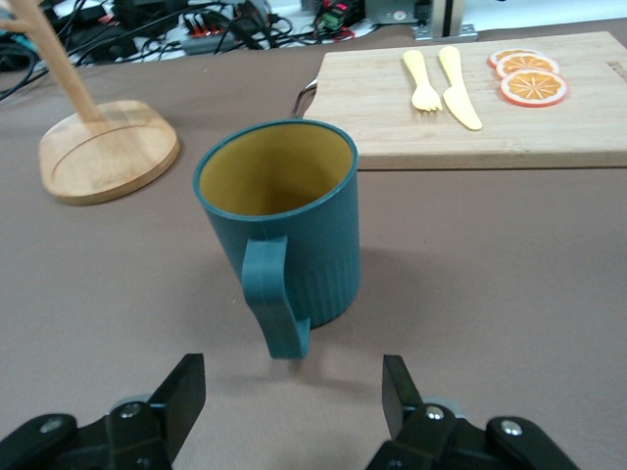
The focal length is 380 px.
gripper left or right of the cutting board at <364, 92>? Left
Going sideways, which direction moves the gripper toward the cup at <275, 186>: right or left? Left
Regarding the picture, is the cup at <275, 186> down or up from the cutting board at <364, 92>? Down
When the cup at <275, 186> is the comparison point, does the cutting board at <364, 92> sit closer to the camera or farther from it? Farther
